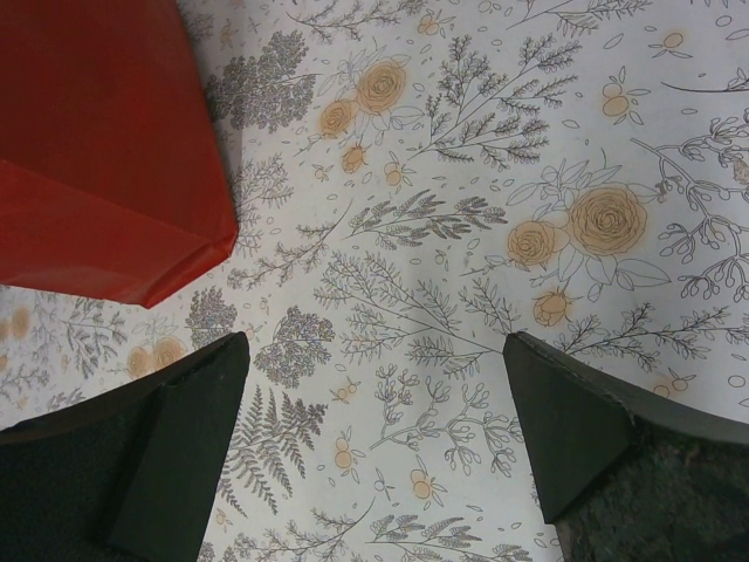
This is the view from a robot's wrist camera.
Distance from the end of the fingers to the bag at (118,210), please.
9.0 inches.

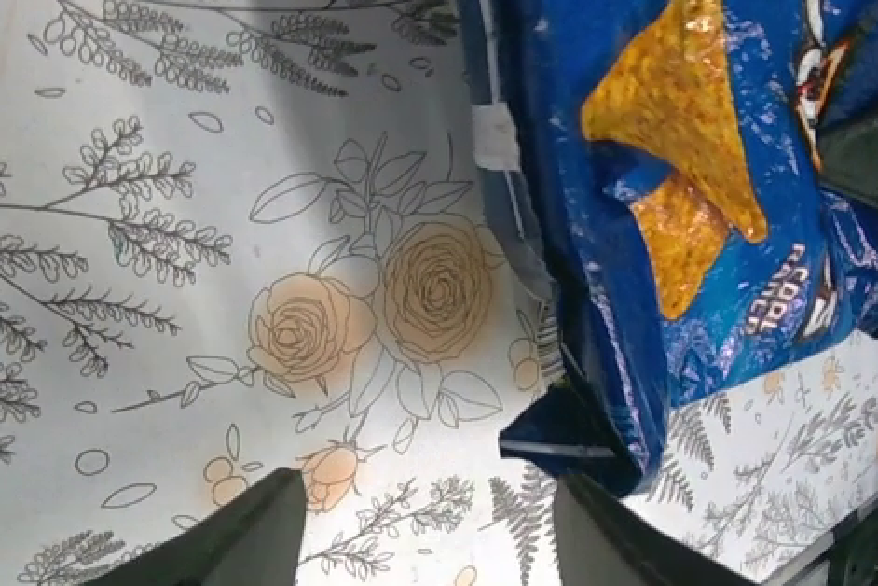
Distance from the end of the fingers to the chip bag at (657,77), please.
4.8 inches.

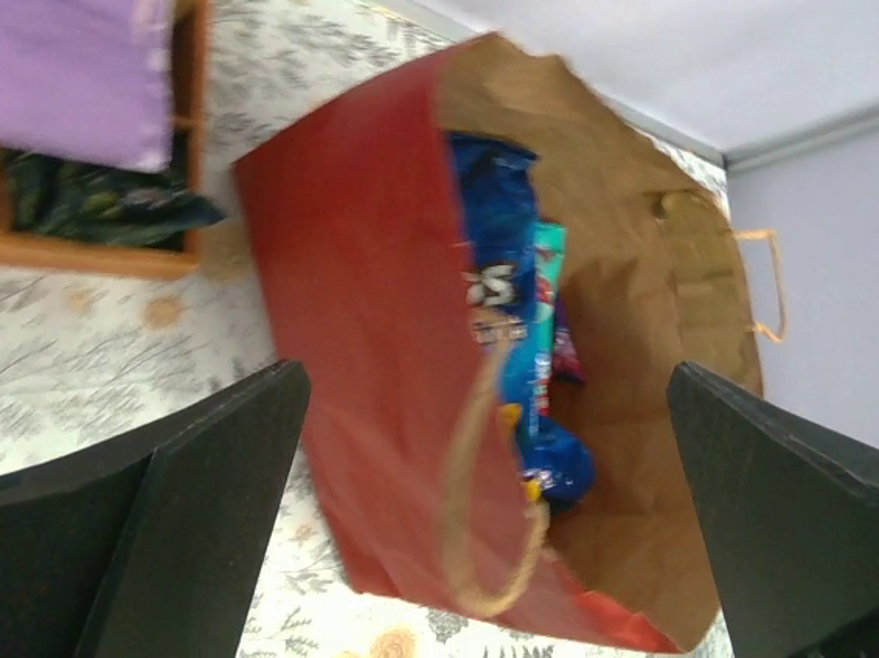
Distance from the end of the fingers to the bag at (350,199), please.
5.7 inches.

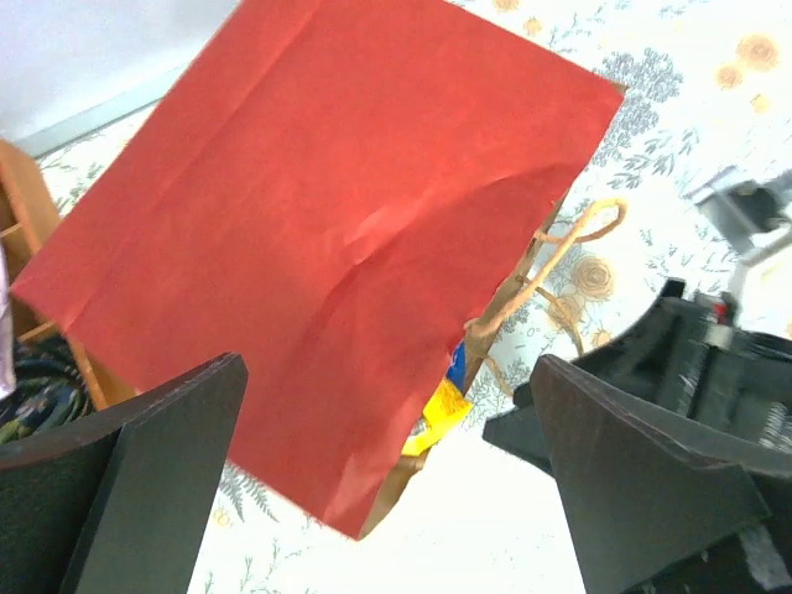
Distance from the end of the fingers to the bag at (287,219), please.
6.5 inches.

